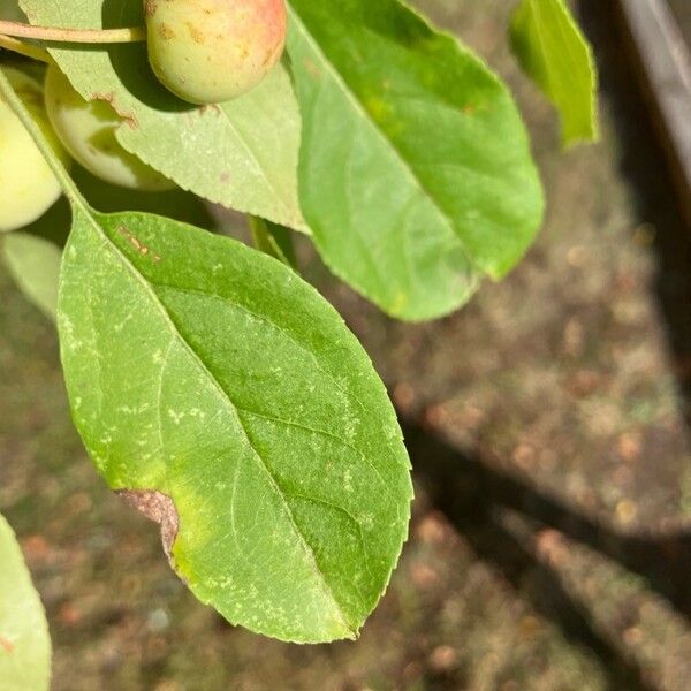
Operator: What width must the gripper clear to close on the small leaf at (234, 422)?
1: 3.5 cm
2: 2.1 cm
Robot: 1
Operator: Before I go further, how long is the small leaf at (234, 422)?
1: 11.2 cm
2: 3.6 cm
3: 6.4 cm
Robot: 3
Operator: How far apart, point to point, are the brown spot on leaf at (156, 513) and the green unripe fruit at (96, 137)?
1: 3.5 cm
2: 5.1 cm
3: 2.5 cm
4: 7.3 cm
Robot: 2
Operator: Find the depth of the brown spot on leaf at (156, 513).
1: 54.7 cm
2: 18.1 cm
3: 10.4 cm
4: 31.4 cm
Robot: 2
